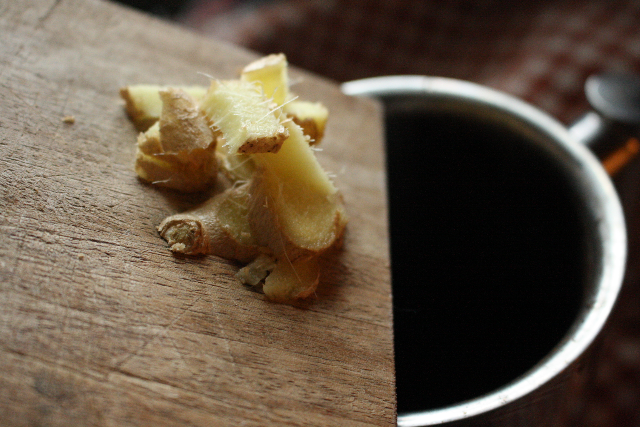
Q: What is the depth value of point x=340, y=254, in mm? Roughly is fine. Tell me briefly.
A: Point x=340, y=254 appears at a camera distance of 152mm.
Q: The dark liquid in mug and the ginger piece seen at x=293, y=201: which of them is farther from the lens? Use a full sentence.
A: Of the dark liquid in mug and the ginger piece seen at x=293, y=201, the one farther from the camera is the dark liquid in mug.
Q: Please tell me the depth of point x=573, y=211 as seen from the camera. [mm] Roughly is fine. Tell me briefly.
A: From the lens, point x=573, y=211 is about 172mm away.
